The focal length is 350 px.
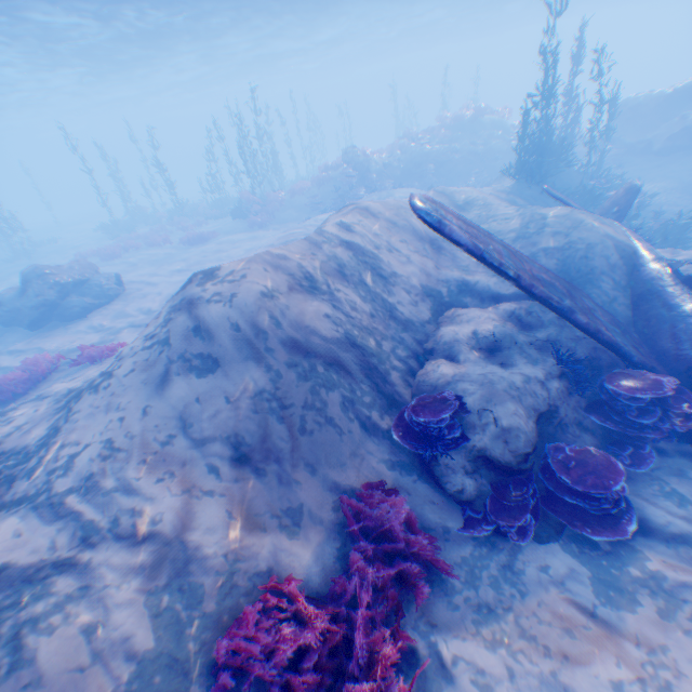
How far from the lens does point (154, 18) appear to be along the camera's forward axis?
22328 mm

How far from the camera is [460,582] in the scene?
476cm

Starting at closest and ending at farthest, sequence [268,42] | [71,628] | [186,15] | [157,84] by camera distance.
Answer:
[71,628] → [186,15] → [268,42] → [157,84]

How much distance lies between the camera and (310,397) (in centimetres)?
569

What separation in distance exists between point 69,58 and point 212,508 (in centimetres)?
3849

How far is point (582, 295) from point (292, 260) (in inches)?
265

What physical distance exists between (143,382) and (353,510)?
12.6 feet

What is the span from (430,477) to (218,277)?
206 inches

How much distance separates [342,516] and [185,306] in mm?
4330

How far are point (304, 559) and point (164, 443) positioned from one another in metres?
2.53

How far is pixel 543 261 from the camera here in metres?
9.12

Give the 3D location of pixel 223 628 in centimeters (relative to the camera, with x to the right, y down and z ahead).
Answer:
(-135, 310, 379)

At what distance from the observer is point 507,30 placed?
54156 mm

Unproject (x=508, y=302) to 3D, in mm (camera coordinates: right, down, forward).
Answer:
(4038, -1087, 8586)

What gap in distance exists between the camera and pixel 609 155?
2109 centimetres

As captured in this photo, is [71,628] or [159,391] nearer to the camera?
[71,628]

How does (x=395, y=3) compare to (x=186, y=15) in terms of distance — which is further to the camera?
(x=395, y=3)

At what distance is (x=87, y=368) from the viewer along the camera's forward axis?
10.0 m

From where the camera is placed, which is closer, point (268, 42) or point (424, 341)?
point (424, 341)

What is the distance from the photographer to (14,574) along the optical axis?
3.89 metres

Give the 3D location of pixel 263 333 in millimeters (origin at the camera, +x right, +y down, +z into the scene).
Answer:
(-1388, -209, 5805)

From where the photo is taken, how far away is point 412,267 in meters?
8.81

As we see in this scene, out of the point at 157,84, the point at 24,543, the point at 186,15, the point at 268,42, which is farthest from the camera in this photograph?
the point at 157,84
